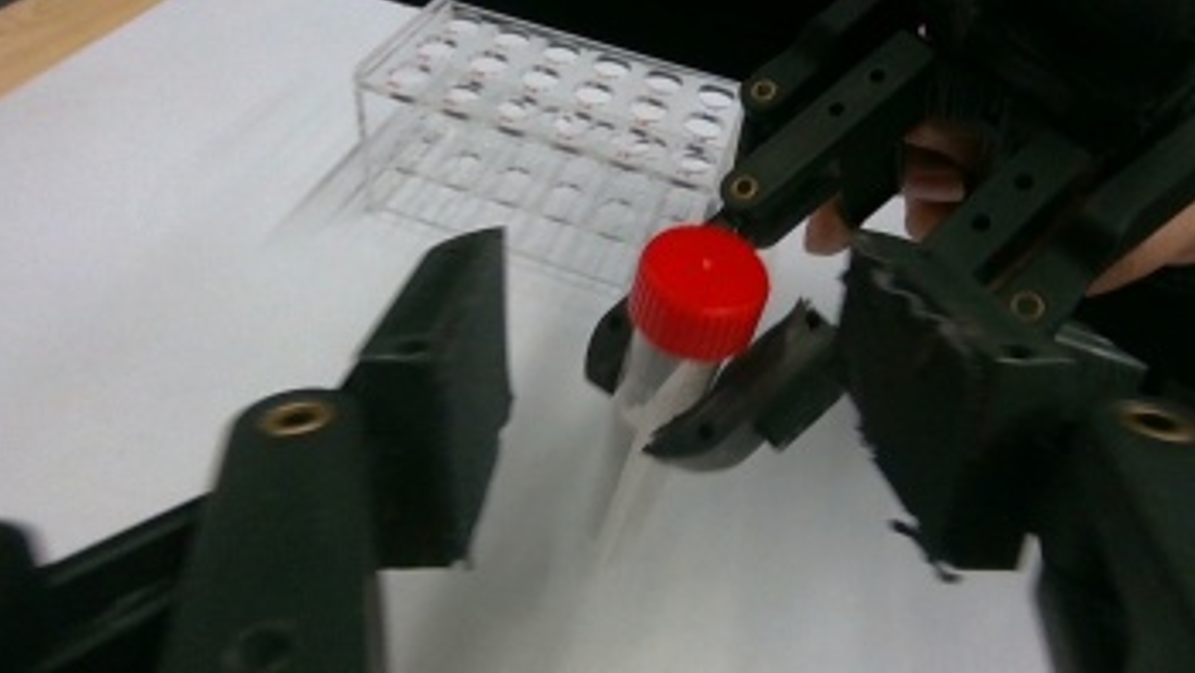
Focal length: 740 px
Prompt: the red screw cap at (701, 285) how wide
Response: 20 mm

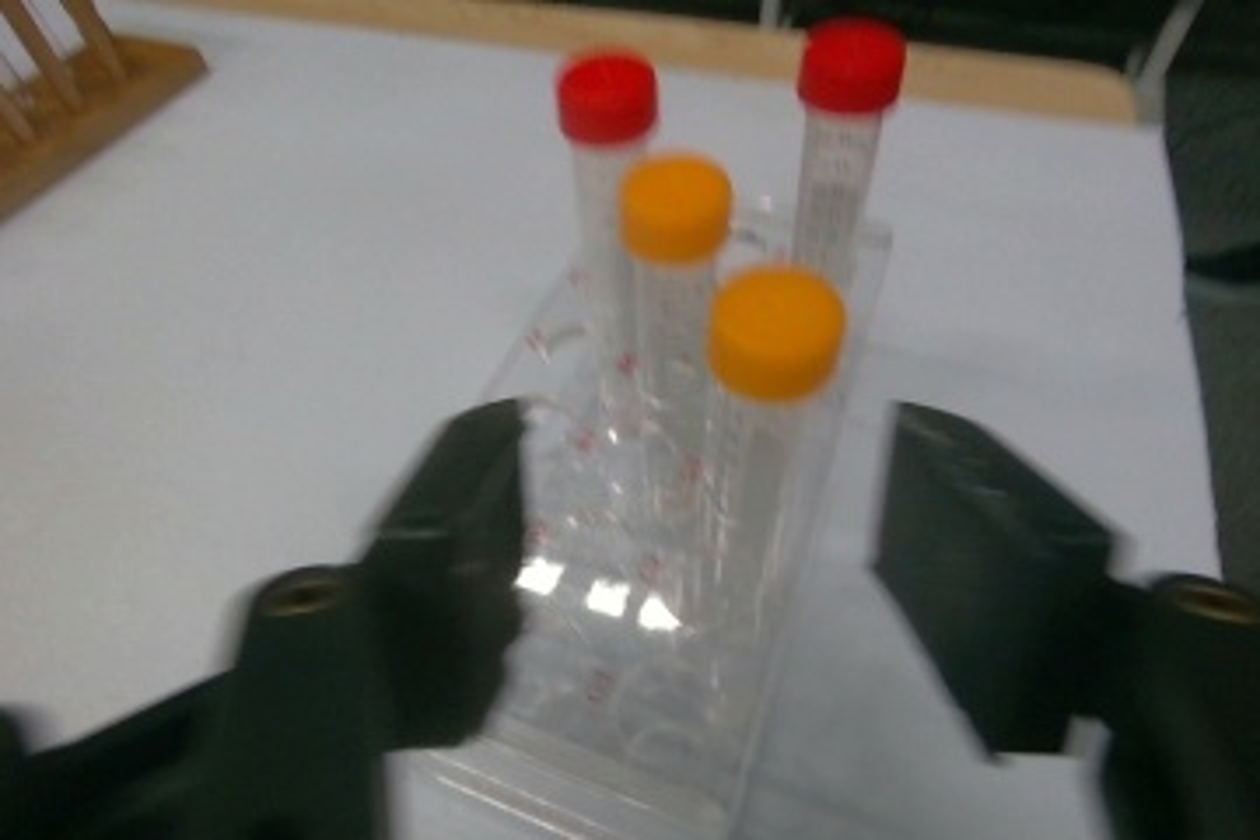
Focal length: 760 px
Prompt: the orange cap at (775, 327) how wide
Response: 20 mm

